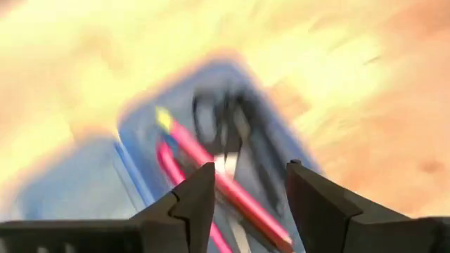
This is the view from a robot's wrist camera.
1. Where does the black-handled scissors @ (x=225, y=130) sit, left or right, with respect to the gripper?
left
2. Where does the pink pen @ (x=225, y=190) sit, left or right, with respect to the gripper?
left
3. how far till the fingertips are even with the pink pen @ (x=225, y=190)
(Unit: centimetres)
approx. 8.7 cm
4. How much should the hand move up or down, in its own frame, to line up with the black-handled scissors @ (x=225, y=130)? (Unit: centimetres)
down 2.4 cm
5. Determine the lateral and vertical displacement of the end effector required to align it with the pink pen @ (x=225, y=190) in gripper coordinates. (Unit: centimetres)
left 1.2 cm / down 7.3 cm
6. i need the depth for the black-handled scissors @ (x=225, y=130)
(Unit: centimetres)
approx. 22.9 cm
